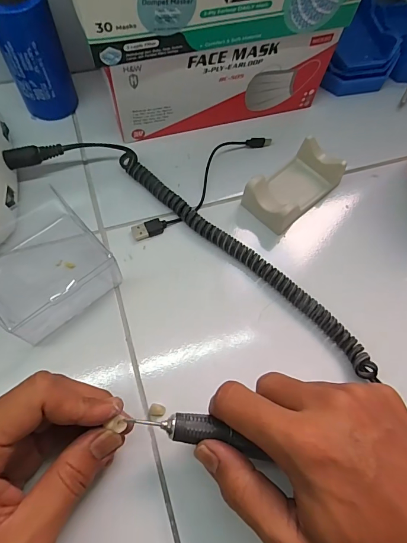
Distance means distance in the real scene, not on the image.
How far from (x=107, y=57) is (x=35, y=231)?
14.7 cm

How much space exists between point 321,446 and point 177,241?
0.191 meters

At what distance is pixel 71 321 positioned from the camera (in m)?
0.275

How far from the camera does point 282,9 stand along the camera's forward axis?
0.263m

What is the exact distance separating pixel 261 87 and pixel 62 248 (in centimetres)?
22.9

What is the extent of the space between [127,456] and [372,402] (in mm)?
160

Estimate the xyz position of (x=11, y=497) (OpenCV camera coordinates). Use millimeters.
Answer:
(-98, 116, 183)

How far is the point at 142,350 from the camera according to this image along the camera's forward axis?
0.271 metres

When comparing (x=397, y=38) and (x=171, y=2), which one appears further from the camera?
(x=397, y=38)

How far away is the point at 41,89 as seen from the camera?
0.317 metres

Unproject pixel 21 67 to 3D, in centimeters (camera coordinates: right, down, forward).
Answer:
(-15.1, -16.9, 29.8)

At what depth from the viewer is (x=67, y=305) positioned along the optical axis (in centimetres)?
27.6

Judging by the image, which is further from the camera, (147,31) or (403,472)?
(147,31)

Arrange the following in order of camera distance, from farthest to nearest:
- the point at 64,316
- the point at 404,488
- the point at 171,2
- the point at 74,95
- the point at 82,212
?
the point at 74,95
the point at 82,212
the point at 64,316
the point at 171,2
the point at 404,488

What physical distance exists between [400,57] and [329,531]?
434 mm

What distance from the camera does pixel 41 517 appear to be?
0.178 meters

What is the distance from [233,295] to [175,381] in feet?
0.263

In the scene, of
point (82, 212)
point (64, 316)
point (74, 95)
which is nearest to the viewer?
point (64, 316)

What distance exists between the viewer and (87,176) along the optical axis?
329 mm

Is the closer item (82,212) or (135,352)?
(135,352)

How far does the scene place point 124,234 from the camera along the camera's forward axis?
0.307 metres

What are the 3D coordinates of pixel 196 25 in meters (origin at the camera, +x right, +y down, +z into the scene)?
(-0.005, -0.174, 0.254)

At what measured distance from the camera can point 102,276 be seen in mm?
286
